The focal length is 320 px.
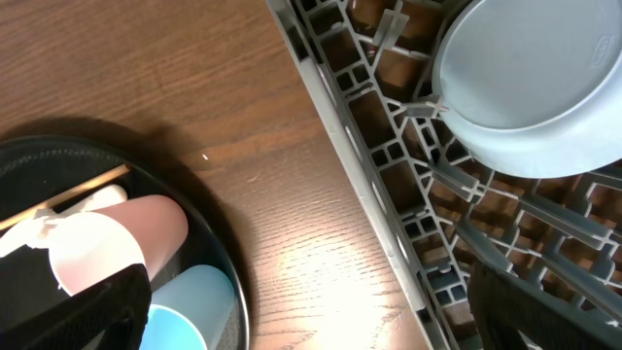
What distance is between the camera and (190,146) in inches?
11.44

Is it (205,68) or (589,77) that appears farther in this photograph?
(205,68)

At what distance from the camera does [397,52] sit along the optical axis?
24.2 cm

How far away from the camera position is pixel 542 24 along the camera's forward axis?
153 millimetres

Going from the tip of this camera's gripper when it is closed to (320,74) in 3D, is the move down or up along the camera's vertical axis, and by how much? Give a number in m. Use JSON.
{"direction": "up", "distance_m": 0.089}

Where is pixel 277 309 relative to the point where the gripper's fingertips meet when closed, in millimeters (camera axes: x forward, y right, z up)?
(219, -30, -101)

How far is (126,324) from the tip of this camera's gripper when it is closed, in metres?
0.050

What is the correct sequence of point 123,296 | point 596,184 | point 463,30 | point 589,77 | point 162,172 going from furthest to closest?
point 162,172 > point 596,184 > point 463,30 > point 589,77 > point 123,296

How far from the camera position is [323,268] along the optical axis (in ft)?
0.978

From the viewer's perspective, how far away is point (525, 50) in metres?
0.158

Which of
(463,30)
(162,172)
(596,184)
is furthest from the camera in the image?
(162,172)

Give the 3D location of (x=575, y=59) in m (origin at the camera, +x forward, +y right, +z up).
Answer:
(0.142, 0.122, 0.052)

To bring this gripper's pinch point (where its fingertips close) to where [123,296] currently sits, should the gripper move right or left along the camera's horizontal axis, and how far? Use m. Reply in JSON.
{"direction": "left", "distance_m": 0.048}

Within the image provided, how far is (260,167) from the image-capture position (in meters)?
0.286

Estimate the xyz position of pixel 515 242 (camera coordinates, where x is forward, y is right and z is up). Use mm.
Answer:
(262, 174, -58)

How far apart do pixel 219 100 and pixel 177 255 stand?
157mm

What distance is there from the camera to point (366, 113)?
0.258 metres

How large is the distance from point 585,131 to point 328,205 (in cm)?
18.5

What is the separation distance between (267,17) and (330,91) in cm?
11.9

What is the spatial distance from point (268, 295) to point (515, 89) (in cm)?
26.5

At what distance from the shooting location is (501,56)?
165 millimetres

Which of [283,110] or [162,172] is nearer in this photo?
[283,110]

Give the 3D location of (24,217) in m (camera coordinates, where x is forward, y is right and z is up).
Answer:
(0.316, -0.287, -0.044)

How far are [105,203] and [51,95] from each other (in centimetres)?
11.7

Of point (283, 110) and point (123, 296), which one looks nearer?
point (123, 296)

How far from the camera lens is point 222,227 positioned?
11.93 inches

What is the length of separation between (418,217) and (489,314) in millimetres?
179
